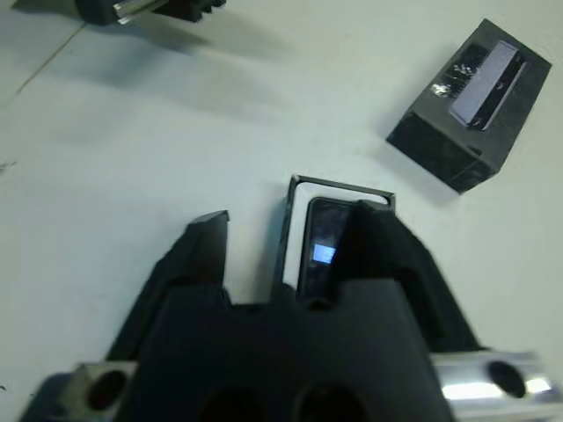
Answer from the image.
Operator: Which is the more faraway one, the box at (339, 188) or the surface at (101, 123)?
Robot: surface at (101, 123)
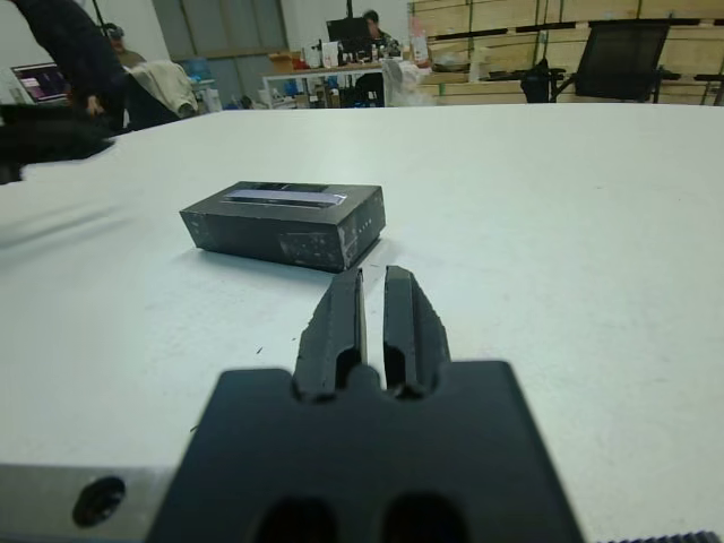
Operator: Which is the more faraway one, the box at (284, 226) or the surface at (153, 370)?
Robot: box at (284, 226)
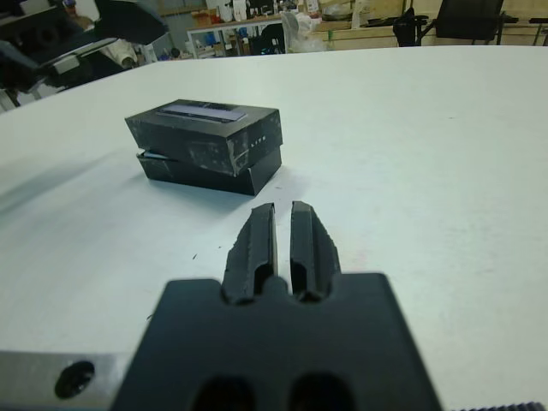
Operator: Which is the more faraway one, the box at (205, 177) or the surface at (169, 83)?
Robot: surface at (169, 83)
